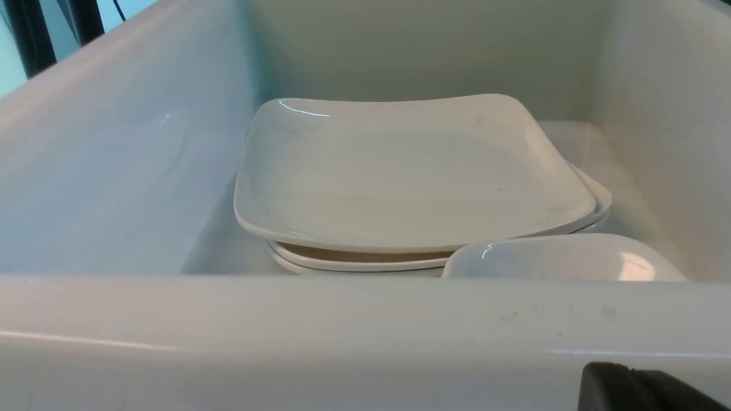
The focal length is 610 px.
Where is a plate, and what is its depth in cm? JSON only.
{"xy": [430, 176], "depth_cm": 45.6}
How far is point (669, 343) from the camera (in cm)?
14.0
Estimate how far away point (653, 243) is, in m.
0.424
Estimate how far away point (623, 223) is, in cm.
44.7
